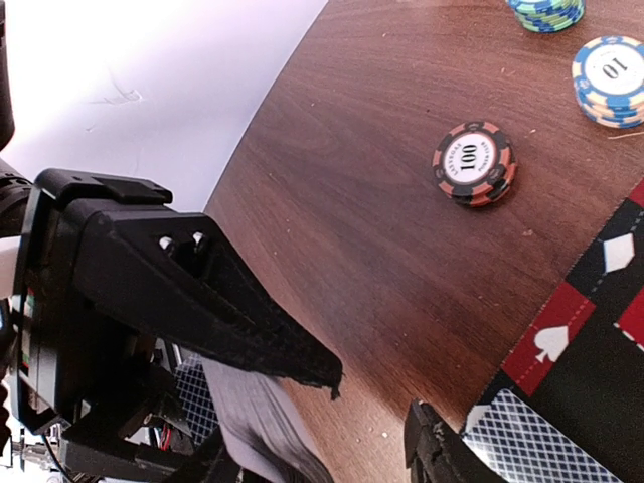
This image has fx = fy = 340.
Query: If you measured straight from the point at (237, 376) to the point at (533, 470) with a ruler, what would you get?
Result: Roughly 11.1 cm.
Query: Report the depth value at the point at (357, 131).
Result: Roughly 22.7 cm.
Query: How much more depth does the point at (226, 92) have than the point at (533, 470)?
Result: Roughly 30.8 cm.
